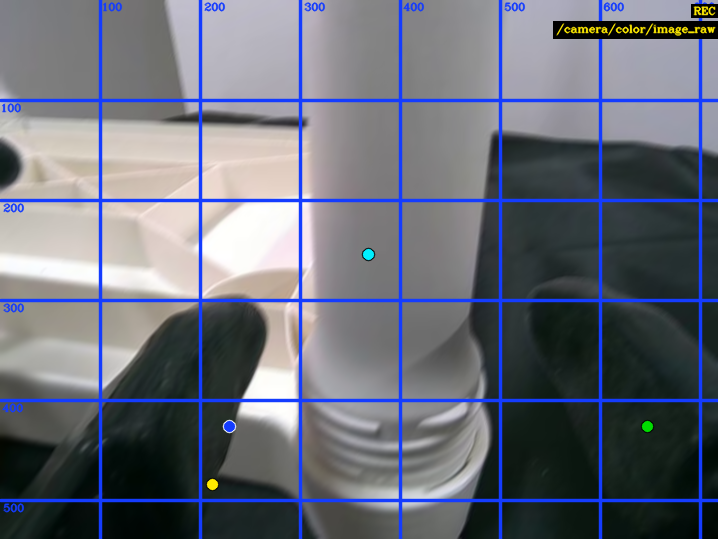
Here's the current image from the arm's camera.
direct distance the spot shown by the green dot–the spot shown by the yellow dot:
68mm
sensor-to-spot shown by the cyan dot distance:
83mm
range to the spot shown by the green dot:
65mm
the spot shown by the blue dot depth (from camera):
82mm
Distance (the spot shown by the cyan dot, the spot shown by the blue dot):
40mm
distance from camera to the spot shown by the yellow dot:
75mm
